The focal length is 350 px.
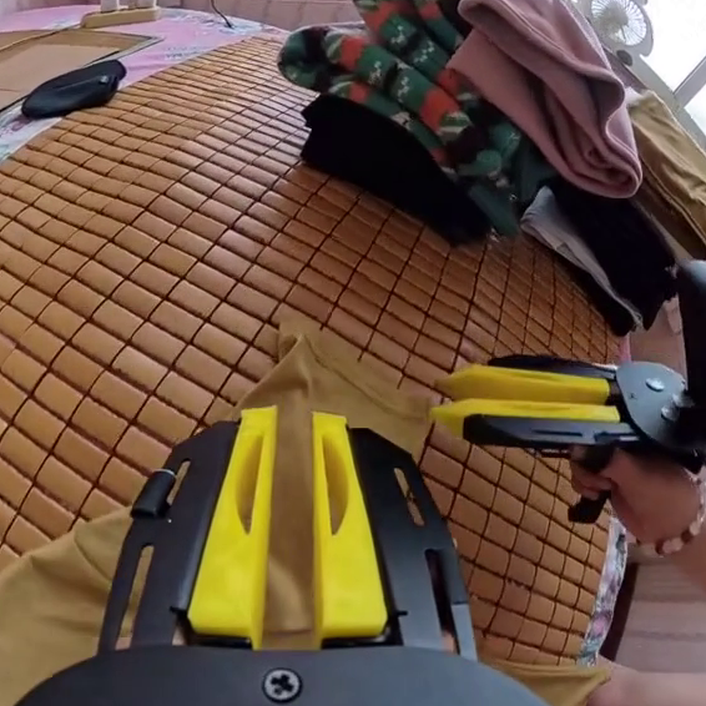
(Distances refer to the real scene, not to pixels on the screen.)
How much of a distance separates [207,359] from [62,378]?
0.119m

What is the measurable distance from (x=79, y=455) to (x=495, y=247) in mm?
533

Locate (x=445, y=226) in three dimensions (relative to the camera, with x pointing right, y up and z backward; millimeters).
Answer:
(117, 157, -423)

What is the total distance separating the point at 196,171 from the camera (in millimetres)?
351

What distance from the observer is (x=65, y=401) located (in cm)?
20.5

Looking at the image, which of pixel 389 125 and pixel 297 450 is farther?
pixel 389 125

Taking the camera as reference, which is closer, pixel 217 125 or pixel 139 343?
pixel 139 343

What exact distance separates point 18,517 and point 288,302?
0.931ft

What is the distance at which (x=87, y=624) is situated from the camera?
14.4 centimetres

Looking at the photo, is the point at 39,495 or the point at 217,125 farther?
the point at 217,125

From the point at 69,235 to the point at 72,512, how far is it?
0.261m

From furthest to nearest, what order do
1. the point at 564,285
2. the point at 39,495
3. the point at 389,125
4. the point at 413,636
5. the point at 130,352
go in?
the point at 564,285
the point at 389,125
the point at 130,352
the point at 39,495
the point at 413,636

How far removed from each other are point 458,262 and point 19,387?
470 millimetres

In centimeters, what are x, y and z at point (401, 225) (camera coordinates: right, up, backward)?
(6.0, 15.5, -41.8)

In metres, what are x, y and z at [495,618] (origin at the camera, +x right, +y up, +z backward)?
(0.141, -0.230, -0.250)

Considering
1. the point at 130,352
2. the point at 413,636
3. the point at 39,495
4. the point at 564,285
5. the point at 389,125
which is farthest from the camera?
the point at 564,285

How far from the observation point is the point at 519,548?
11.37 inches

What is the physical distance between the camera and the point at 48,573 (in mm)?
148

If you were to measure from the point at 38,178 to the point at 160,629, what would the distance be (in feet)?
1.571

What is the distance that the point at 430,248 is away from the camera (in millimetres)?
419

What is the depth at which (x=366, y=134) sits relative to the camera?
35.4 cm

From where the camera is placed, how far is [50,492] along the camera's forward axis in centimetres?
17.3

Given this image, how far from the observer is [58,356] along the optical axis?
21.6cm
